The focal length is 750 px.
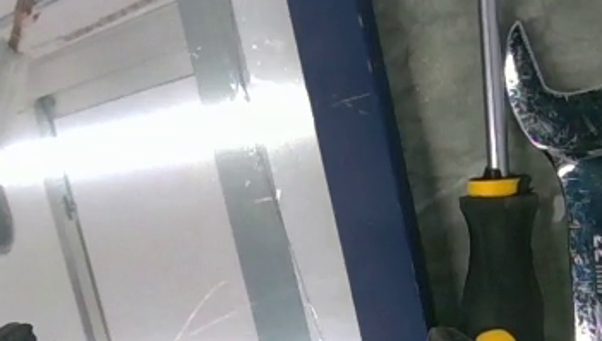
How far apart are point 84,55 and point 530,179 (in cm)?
16.5

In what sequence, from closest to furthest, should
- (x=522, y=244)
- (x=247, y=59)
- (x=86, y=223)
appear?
(x=522, y=244)
(x=247, y=59)
(x=86, y=223)

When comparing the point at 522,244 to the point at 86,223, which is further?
the point at 86,223

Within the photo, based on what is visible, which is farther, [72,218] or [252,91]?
[72,218]

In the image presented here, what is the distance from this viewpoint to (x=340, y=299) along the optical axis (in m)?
0.25

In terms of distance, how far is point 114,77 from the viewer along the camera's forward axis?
0.28m

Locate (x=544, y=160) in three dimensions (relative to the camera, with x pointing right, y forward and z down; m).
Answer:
(0.070, 0.220, -0.002)

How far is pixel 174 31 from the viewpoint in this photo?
26.4 centimetres

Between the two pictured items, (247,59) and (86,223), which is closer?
(247,59)

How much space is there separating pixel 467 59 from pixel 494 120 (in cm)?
2.0

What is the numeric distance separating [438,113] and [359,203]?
36mm

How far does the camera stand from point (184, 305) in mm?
278

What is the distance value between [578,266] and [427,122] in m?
0.06

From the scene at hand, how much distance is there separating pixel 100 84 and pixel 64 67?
18mm

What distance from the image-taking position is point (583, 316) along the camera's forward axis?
215mm

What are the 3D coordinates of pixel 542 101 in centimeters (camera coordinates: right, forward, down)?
(6.6, 21.3, -1.8)

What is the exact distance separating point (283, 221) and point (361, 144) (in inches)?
1.81

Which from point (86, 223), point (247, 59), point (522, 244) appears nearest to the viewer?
point (522, 244)

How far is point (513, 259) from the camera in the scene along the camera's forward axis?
0.689ft

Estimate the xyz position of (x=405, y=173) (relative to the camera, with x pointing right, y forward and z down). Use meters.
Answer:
(0.032, 0.232, 0.002)

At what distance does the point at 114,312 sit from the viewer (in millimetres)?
290

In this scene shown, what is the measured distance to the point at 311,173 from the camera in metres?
0.25

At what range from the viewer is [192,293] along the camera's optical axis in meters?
0.28
